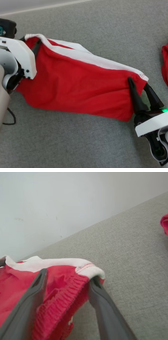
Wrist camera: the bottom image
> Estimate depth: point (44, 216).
about 512 mm
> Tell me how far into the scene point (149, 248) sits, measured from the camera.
about 162 mm
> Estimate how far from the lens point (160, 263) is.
about 139 mm
